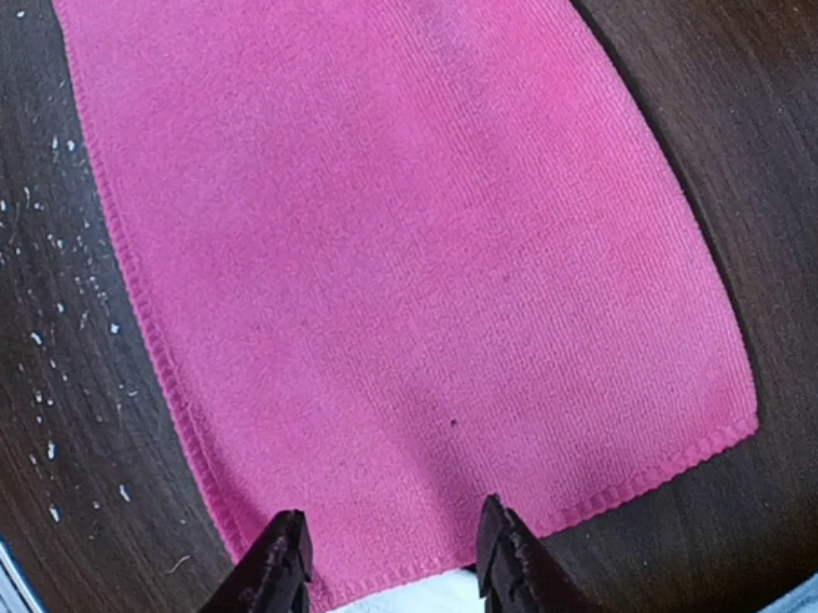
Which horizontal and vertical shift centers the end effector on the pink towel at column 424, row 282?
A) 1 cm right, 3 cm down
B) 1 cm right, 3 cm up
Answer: B)
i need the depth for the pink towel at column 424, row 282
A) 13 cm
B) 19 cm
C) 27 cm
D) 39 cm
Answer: A)
